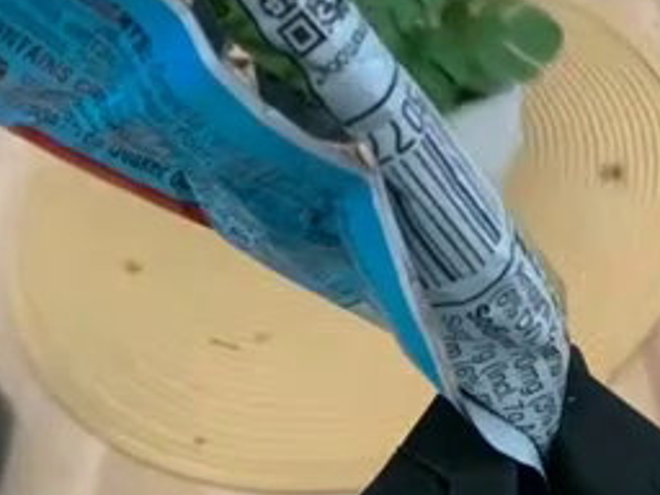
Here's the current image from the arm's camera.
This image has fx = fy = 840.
how far is the red-and-blue granola bar at (x=189, y=63) from the point at (x=658, y=58) in real life
Report lengths in centimetres. Digits only.
45.5
Find the distance between the point at (x=32, y=411) and the camera. Report lengths in centimetres. Digits only.
40.2
Say the depth of the red-and-blue granola bar at (x=189, y=63). Report lengths in centimetres. Digits only.
7.6
The point at (x=83, y=106) vs the point at (x=658, y=58): is the first one farther from the camera? (Y/N)
N
What's the depth to the point at (x=202, y=168)? Report lengths in centimetres. Digits only.
8.4
Guess how far the point at (x=385, y=215) is from the lens. Report lengths in centimetres. Digits only.
8.0
